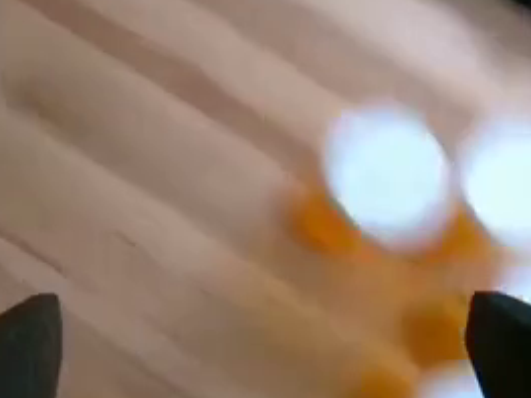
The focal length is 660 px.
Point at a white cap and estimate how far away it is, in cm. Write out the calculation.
Pixel: (386, 166)
Edge pixels: (326, 176), (449, 176)
Apparent span = 449 - 326 = 123 px
Actual span ≈ 4.4 cm
Depth = focal length · actual span / apparent span = 660 · 4.4 / 123 = 23.6 cm
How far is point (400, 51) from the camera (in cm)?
31.5
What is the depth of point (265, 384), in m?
0.269
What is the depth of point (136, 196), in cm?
27.6
